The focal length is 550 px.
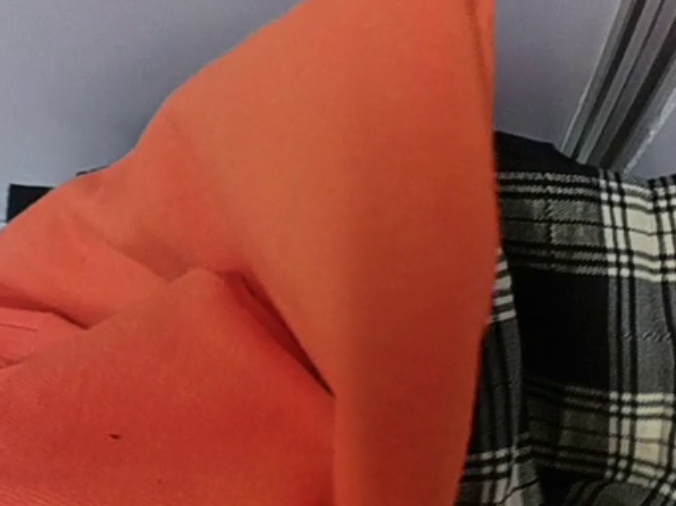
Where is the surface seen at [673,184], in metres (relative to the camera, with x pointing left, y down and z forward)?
(-0.129, -0.025, 0.182)

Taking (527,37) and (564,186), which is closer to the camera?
(564,186)

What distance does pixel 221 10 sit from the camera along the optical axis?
0.707 ft

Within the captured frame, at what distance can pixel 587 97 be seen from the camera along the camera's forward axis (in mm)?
273

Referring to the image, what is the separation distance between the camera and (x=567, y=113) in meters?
0.293

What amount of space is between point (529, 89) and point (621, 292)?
0.458 feet

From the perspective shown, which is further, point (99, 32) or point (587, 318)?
point (99, 32)

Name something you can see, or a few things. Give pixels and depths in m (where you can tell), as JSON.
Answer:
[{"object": "orange t-shirt", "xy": [254, 327]}, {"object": "plaid shirt", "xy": [603, 360], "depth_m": 0.183}]

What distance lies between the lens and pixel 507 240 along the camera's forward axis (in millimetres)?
199

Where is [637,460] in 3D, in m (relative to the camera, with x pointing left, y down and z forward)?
(-0.114, 0.081, 0.178)

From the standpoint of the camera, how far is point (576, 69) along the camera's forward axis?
25.4cm

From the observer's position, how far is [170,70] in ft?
0.820

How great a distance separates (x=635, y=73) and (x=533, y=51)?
0.174ft

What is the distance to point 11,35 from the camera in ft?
0.698

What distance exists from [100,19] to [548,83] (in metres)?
0.226

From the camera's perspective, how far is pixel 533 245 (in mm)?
195

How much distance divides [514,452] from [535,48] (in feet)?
0.606

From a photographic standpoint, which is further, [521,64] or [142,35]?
[521,64]
